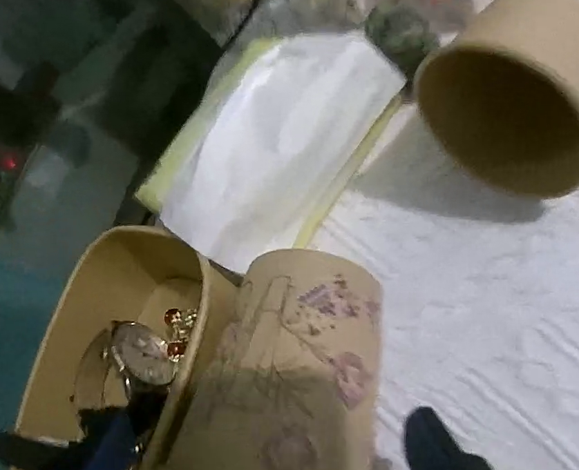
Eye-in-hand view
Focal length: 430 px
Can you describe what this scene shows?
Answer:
A tan cup-shaped object with a floral print stands out near the bottom, next to an open tan container holding a watch and some small red and gold beads. Behind them is a white and pale yellow packet that looks like tissues, and another tan cup-like object lies with its open end showing at the upper right. Most of this rests on a white textured surface, with a dark greenish area to the left.
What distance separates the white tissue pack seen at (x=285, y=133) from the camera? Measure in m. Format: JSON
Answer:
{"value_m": 0.196}
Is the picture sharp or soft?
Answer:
It is soft and somewhat blurry, with little fine detail.
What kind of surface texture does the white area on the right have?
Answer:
It has a wrinkled or embossed texture with faint raised lines.
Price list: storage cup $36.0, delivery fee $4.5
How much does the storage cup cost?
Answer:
$36.0
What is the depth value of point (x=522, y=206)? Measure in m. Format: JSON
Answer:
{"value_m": 0.151}
